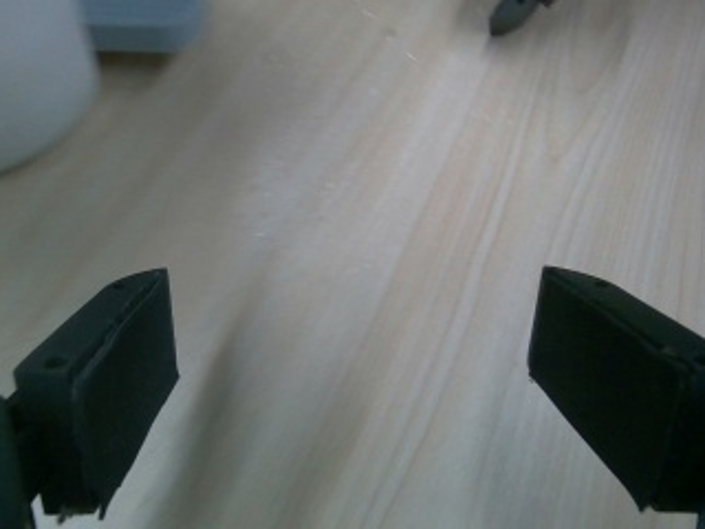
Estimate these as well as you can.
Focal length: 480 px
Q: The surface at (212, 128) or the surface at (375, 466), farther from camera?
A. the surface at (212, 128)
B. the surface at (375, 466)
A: A
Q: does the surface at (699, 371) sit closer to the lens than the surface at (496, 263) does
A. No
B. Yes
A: B
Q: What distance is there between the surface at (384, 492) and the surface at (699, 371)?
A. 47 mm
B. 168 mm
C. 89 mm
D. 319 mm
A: C
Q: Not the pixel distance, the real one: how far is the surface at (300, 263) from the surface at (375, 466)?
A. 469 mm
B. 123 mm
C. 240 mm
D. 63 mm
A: D
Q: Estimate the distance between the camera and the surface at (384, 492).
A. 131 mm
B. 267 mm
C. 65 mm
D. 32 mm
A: A
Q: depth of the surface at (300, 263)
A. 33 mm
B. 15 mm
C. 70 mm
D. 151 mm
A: D
